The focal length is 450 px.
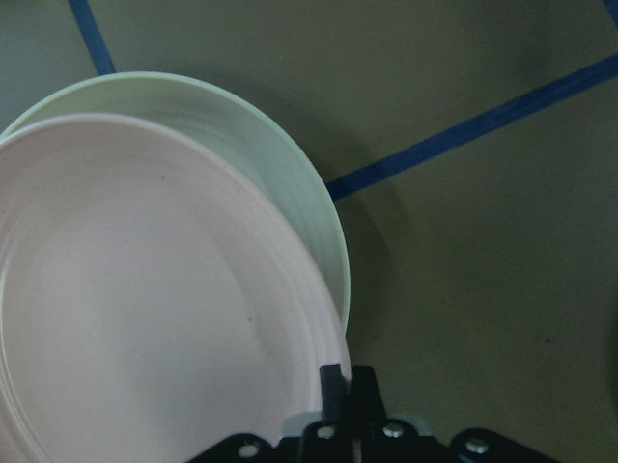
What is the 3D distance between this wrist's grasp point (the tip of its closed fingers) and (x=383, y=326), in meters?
0.073

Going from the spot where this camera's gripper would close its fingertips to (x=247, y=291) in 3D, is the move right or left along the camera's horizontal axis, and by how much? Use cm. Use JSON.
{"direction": "left", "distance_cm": 4.3}

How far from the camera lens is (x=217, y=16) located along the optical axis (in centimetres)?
23.5

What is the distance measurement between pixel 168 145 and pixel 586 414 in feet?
0.768

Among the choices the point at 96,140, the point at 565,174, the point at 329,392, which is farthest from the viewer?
the point at 565,174

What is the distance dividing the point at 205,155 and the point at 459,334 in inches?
5.91

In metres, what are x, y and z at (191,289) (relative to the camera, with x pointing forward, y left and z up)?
(0.218, 0.059, -0.029)

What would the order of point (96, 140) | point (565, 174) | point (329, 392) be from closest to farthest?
1. point (329, 392)
2. point (96, 140)
3. point (565, 174)

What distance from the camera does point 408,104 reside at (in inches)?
8.84

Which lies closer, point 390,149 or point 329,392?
point 329,392

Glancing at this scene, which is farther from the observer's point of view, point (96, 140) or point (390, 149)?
point (390, 149)

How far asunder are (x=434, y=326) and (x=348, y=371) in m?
0.087

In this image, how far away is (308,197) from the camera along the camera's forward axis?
0.691ft

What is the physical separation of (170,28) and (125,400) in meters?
0.196

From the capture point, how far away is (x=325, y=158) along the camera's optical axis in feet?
0.753

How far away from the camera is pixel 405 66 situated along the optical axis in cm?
22.4

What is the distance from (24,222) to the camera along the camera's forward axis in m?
0.223

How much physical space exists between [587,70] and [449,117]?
0.224 ft

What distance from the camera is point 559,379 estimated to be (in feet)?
0.722

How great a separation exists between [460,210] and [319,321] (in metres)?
0.095

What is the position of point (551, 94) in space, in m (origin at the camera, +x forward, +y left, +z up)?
(0.217, -0.116, 0.067)

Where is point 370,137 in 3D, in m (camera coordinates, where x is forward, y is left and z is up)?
(0.227, -0.029, 0.047)

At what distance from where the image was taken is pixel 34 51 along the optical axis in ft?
0.809

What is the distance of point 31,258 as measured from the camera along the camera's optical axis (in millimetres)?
227

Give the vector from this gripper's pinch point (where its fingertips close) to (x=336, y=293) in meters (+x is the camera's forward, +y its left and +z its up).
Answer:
(0.051, 0.001, 0.029)

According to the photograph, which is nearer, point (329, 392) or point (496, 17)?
point (329, 392)

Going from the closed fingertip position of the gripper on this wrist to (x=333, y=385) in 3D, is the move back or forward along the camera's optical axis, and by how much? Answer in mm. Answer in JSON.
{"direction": "back", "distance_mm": 18}
